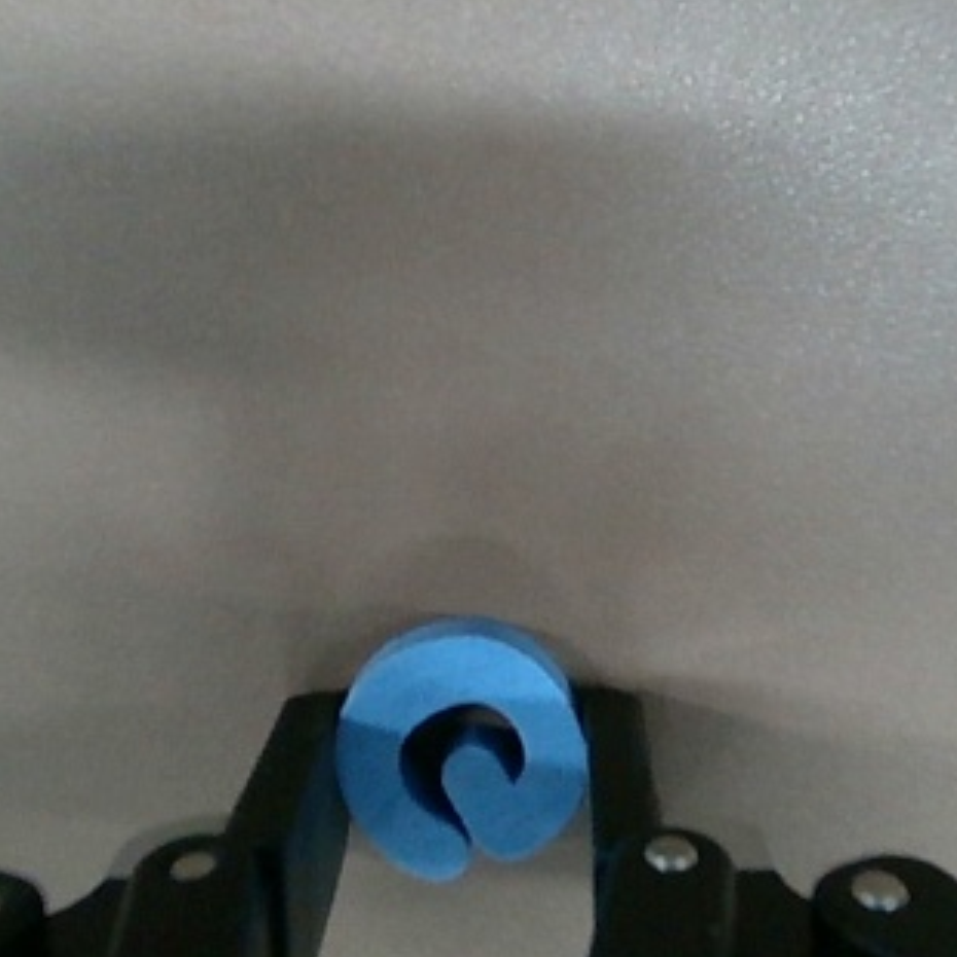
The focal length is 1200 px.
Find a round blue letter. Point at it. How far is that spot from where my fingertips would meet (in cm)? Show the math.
Where the fingertips would meet: pixel (462, 757), depth: about 16.4 cm
Round blue letter: pixel (455, 751), depth: about 14.2 cm
Forward = object depth - fingertip depth = 14.2 - 16.4 = -2.2 cm
Right of the fingertips: about 0.1 cm
Down from the fingertips: about -0.9 cm
Straight-line distance = sqrt(forward^2 + right^2 + down^2) = sqrt((-2.2)^2 + 0.1^2 + (-0.9)^2) = 2.4 cm
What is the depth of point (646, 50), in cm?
14.5
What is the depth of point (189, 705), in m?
0.155
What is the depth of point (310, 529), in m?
0.152
